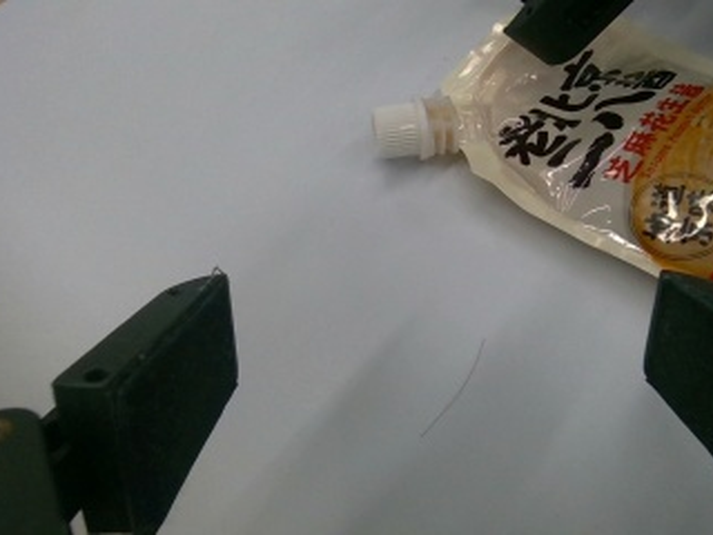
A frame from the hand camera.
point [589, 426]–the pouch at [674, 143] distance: 8 centimeters
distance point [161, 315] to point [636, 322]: 12 centimeters
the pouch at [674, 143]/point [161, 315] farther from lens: The pouch at [674, 143]
